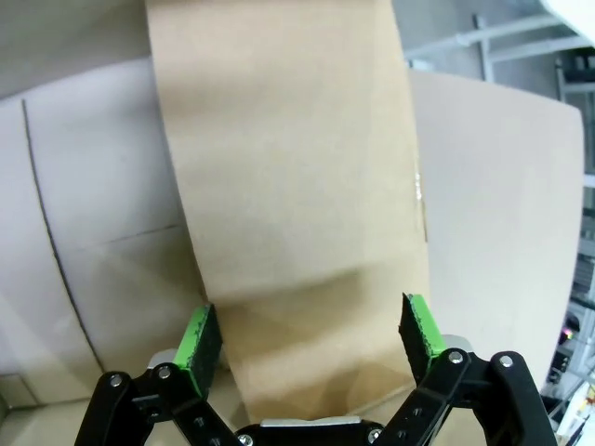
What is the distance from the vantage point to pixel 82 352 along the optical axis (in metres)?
0.213

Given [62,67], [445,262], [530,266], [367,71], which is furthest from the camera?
[530,266]

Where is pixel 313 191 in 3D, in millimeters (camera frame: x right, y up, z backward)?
(7, 16, -138)

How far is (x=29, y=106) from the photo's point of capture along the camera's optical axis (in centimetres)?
17.1

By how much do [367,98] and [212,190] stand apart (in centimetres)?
7.7

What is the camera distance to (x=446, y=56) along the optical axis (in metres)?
1.286

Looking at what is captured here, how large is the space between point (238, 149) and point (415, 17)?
4.977 ft

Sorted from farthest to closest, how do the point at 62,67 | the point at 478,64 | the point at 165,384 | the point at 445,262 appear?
the point at 478,64
the point at 445,262
the point at 62,67
the point at 165,384

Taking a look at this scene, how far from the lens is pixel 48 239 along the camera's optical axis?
0.632ft

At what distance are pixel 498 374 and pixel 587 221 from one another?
193.1cm

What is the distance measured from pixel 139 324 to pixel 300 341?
5.54 inches

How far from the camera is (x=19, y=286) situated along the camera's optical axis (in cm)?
18.9

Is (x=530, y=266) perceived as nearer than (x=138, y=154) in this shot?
No

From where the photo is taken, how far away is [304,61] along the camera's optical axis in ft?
0.414

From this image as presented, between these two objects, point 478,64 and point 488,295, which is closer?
point 488,295

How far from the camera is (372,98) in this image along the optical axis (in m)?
0.138

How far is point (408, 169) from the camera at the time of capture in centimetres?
15.1

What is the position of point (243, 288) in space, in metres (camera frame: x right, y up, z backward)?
(-0.022, -0.024, -0.137)

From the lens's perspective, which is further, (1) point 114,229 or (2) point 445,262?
(2) point 445,262

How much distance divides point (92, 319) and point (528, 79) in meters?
2.225

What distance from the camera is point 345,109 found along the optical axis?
136 mm

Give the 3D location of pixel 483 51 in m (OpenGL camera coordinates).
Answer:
(0.927, 0.888, -1.335)

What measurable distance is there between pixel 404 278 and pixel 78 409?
0.882ft
